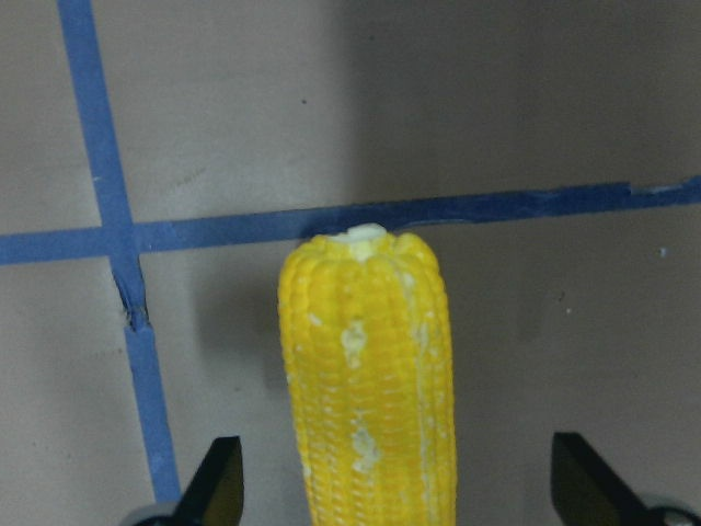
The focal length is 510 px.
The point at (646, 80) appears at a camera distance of 16 centimetres.
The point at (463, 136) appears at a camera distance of 16 centimetres.
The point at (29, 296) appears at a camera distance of 17 centimetres.
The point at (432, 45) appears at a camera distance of 15 centimetres.
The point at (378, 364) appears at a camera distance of 13 centimetres.
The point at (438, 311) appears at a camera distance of 14 centimetres.
